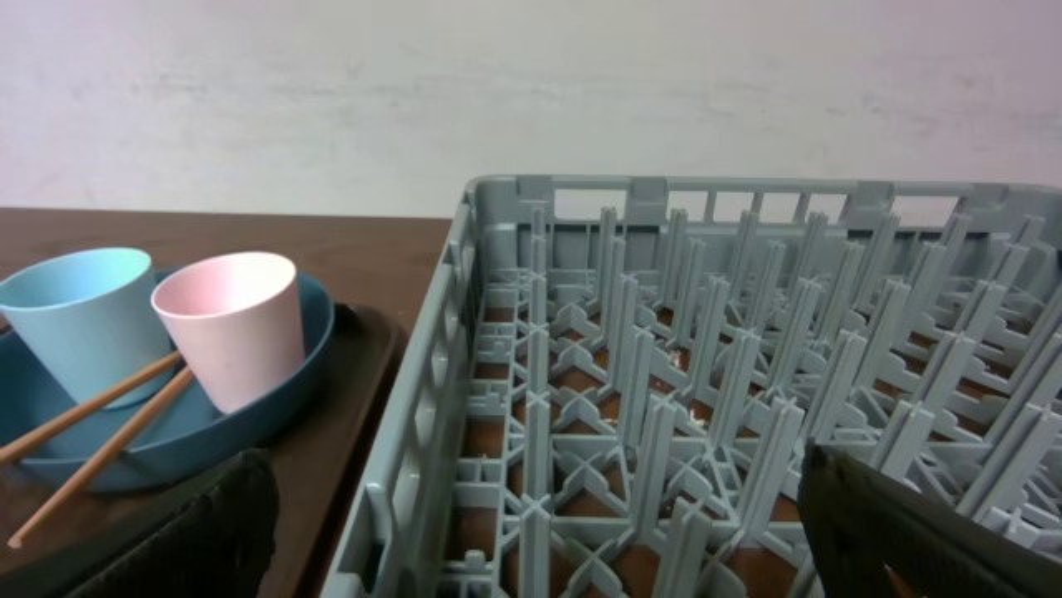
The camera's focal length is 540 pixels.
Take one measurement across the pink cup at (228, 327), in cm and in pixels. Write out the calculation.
Physical span ~ 7.1 cm
Endpoints: (182, 355), (296, 287)
Span in pixels = sqrt((296 - 182)**2 + (355 - 287)**2) = 133 px
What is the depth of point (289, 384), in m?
0.30
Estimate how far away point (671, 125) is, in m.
0.55
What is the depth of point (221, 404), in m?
0.32
